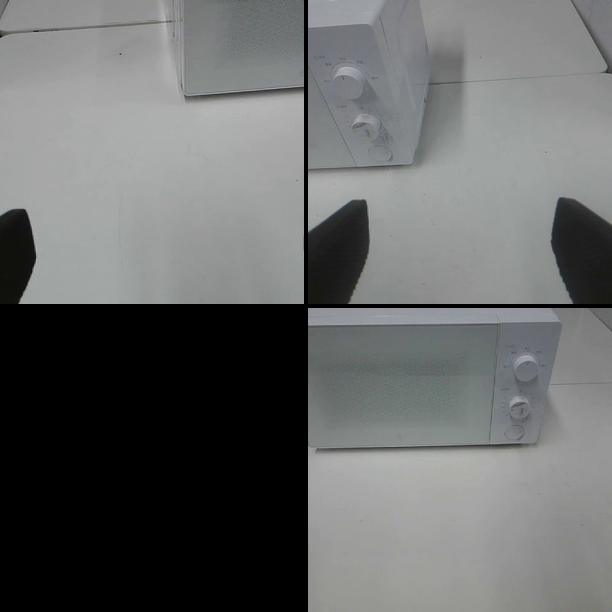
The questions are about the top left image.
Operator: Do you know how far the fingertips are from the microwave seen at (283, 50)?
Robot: ~425 mm.
